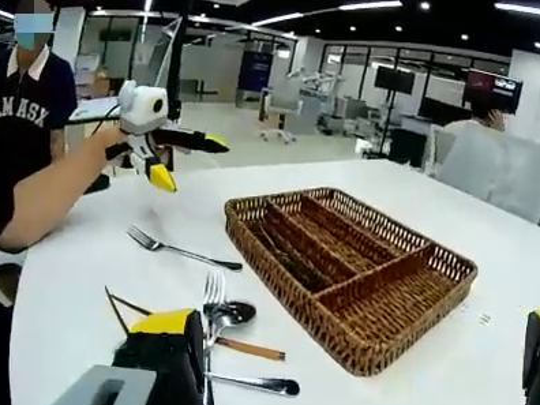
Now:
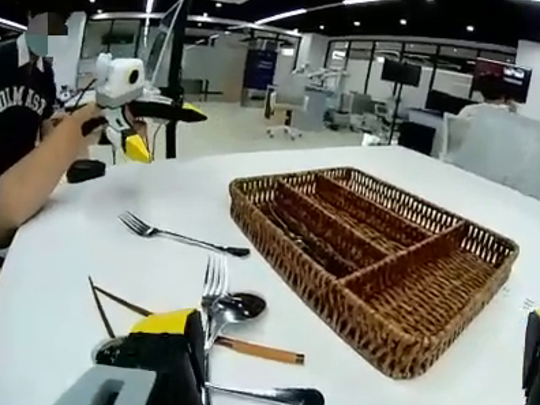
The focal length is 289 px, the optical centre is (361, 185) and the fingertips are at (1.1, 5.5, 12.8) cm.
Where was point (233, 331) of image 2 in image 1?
[229, 333]
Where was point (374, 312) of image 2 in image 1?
[340, 322]
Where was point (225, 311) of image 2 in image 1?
[223, 317]
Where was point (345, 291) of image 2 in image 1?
[317, 304]
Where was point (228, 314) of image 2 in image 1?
[225, 319]
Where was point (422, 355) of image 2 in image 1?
[376, 357]
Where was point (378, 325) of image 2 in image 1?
[342, 332]
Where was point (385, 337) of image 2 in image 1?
[347, 341]
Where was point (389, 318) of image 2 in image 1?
[355, 326]
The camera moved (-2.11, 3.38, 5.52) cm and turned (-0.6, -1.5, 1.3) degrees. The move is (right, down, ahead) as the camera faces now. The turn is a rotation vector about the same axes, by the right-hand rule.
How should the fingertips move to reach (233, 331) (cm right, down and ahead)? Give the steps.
Same point in image 1: (229, 333)
Lens distortion: too large to triangulate
Depth by eye ~ 21.2 cm
Right of the camera ~ -11.2 cm
Down from the camera ~ 12.8 cm
From the fingertips = (right, down, depth) - fingertips = (-11.2, 12.8, 21.2) - (1.1, 5.5, 12.8) = (-12.3, 7.3, 8.4) cm
Would closing now pinch that exact spot? no
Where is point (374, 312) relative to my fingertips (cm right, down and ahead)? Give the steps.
Same point in image 1: (340, 322)
Lens distortion: too large to triangulate
Depth by eye ~ 20.0 cm
Right of the camera ~ 0.9 cm
Down from the camera ~ 9.5 cm
From the fingertips = (right, down, depth) - fingertips = (0.9, 9.5, 20.0) - (1.1, 5.5, 12.8) = (-0.2, 4.0, 7.2) cm
Would closing now pinch that exact spot? no
